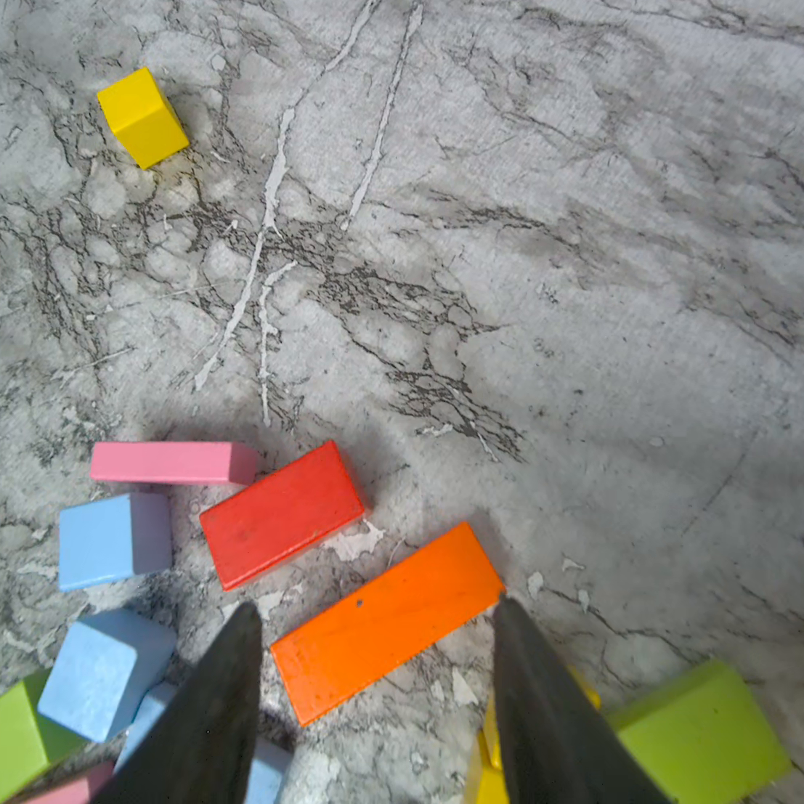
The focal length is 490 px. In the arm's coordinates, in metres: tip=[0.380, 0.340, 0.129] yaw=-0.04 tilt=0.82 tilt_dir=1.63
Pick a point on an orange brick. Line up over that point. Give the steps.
Orange brick: pixel (386, 623)
Where the gripper would land: (407, 592)
Error right in the image: about -0.008 m
Error up in the image: about -0.010 m
Image right, in the arm's axes = (cos(yaw), sin(yaw)) = (cos(-0.04), sin(-0.04)) = (0.999, -0.040)
Image up, in the arm's axes = (-sin(yaw), cos(yaw)) = (0.040, 0.999)
Move = error right * image right + error up * image up = -0.008 * (0.999, -0.040) + (-0.010) * (0.040, 0.999) = (-0.008, -0.010) m
Goal = tip + move = (0.380, 0.340) + (-0.008, -0.010) = (0.372, 0.330) m
Length of the move = sqrt((-0.008)^2 + (-0.010)^2) = 0.013 m
Lined up before moving (within 0.02 m)? 0.013 < 0.02, so yes
